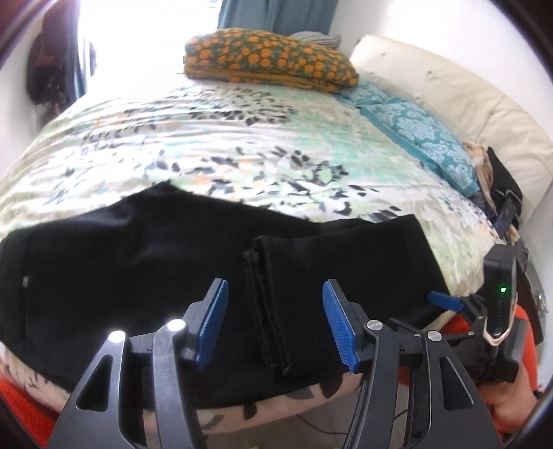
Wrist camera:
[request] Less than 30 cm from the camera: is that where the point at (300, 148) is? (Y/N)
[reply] N
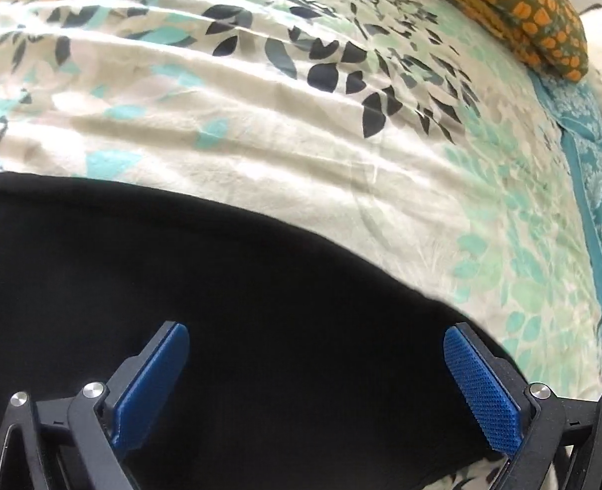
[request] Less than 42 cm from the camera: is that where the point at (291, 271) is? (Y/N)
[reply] Y
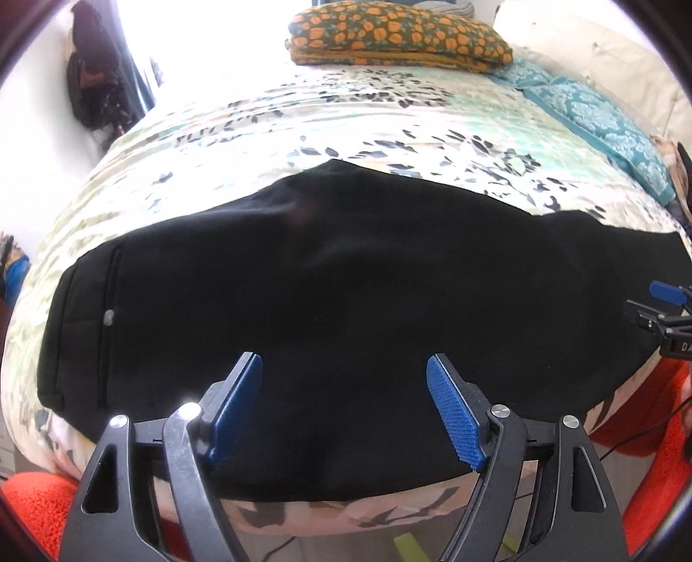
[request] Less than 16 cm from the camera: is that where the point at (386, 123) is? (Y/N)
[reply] N
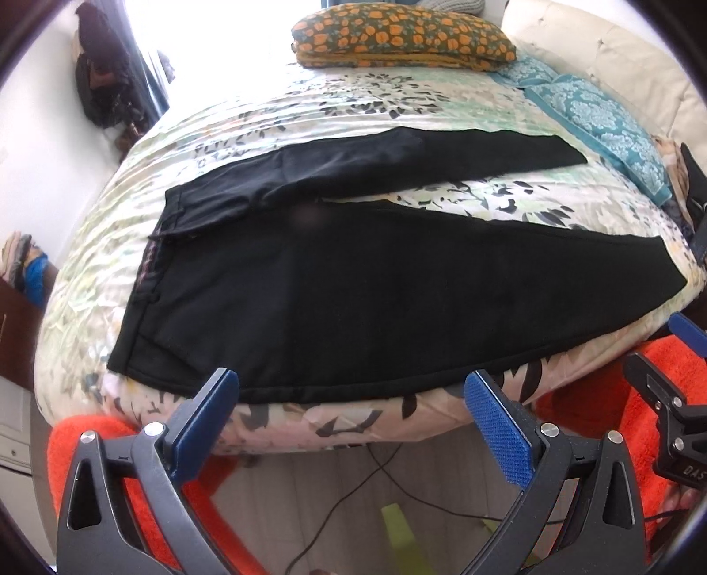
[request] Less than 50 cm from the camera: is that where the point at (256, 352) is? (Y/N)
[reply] Y
